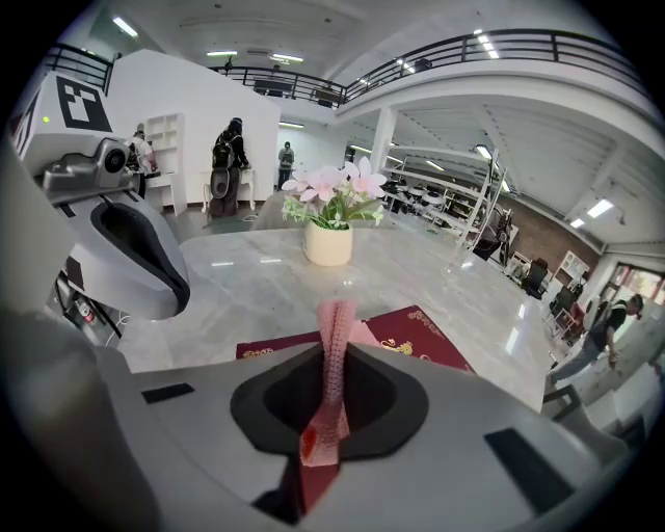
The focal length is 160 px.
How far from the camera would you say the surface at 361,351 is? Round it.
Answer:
roughly 0.1 meters
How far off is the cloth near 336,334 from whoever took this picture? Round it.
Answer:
roughly 0.1 meters
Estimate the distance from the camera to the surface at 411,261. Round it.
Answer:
roughly 0.4 meters
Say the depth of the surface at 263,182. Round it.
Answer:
roughly 2.9 meters
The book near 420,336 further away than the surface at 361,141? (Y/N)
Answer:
N
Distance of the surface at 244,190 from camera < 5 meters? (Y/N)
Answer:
Y
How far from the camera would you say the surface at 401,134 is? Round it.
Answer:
roughly 3.4 meters
